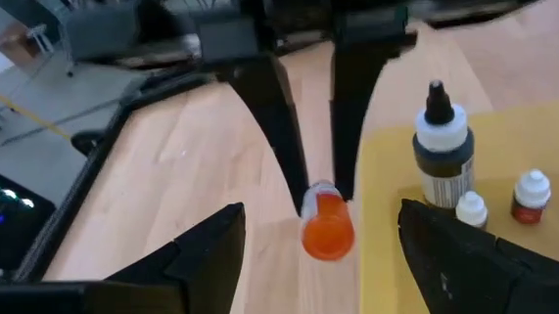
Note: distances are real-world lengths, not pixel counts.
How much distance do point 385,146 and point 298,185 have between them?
18.1cm

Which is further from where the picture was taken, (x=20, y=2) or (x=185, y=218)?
(x=20, y=2)

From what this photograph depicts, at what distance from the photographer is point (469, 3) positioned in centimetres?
11.3

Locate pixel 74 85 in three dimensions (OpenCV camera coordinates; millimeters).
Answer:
(-2302, -806, 3611)

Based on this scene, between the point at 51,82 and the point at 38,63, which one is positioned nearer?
the point at 51,82

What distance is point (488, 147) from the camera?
0.26 m

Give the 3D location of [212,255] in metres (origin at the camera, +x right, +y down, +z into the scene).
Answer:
(-0.015, 0.023, 0.074)

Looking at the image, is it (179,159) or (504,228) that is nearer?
(504,228)

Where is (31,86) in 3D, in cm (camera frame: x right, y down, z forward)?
(-335.2, -95.7, 435.6)

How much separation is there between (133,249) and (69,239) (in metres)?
0.13

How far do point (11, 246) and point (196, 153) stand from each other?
2204mm

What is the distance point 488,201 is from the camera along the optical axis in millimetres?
230

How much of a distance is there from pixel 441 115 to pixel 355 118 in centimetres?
6.0

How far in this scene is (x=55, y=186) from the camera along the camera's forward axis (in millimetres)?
2350

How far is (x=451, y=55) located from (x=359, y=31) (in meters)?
0.28

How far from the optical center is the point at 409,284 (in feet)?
0.72

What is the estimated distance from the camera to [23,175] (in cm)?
269.2

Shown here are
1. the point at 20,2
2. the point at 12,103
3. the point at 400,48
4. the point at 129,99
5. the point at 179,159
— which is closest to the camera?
the point at 400,48

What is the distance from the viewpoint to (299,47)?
0.47 m

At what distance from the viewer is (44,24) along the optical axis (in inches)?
155.30

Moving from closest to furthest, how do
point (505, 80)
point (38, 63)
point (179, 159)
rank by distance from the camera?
1. point (505, 80)
2. point (179, 159)
3. point (38, 63)

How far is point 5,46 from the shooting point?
431.5 centimetres

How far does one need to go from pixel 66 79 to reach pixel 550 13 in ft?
15.26
